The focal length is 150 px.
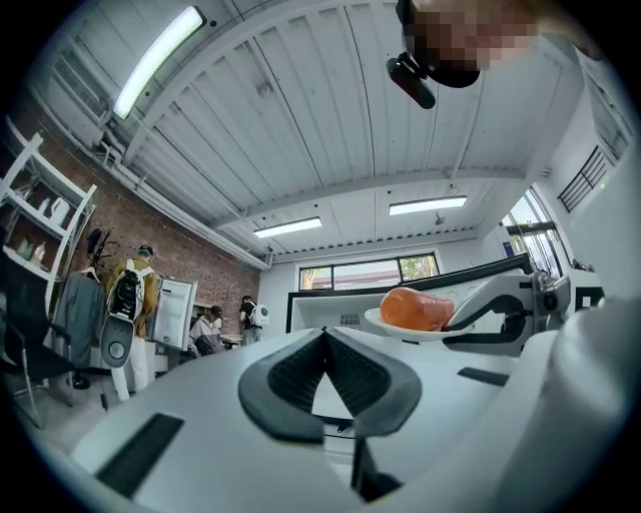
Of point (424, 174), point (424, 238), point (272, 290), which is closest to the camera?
point (424, 174)

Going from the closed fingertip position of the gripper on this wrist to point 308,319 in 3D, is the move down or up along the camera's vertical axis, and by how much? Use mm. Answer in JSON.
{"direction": "down", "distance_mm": 248}

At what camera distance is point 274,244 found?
3728 millimetres

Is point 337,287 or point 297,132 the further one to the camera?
point 337,287

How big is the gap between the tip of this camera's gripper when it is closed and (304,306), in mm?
561

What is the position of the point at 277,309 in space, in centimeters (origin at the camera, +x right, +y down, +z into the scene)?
(-114.4, 142.9, 383.5)

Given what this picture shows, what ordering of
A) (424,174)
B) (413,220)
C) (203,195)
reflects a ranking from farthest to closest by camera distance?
(413,220) → (203,195) → (424,174)

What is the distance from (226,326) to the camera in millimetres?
2827

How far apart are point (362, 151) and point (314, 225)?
1.255 meters

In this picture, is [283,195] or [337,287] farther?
[337,287]

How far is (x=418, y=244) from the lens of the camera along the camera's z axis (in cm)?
331.1

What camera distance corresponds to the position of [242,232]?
320.2cm

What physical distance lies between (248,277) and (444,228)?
5072mm

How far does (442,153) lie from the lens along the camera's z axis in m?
1.435

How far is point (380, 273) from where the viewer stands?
3655 mm

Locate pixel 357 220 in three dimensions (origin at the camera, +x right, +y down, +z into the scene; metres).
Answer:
(0.709, -0.681, 2.880)

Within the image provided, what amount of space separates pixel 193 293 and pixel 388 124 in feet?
9.693

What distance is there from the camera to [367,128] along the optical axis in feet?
4.350

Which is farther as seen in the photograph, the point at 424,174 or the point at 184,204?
the point at 184,204

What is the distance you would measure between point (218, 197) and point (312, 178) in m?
1.439

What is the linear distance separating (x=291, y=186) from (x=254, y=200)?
715 millimetres

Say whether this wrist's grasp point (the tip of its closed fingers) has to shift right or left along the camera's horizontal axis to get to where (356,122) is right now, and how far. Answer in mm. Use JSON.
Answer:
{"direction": "right", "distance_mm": 363}

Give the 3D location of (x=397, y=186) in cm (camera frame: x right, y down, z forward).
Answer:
(102.4, -92.6, 180.9)

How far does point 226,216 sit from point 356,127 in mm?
2610

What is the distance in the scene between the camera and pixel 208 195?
2.129 m

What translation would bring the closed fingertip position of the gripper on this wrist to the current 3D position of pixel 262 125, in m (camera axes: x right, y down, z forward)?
(-0.630, -1.451, 1.163)

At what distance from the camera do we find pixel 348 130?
1.365 m
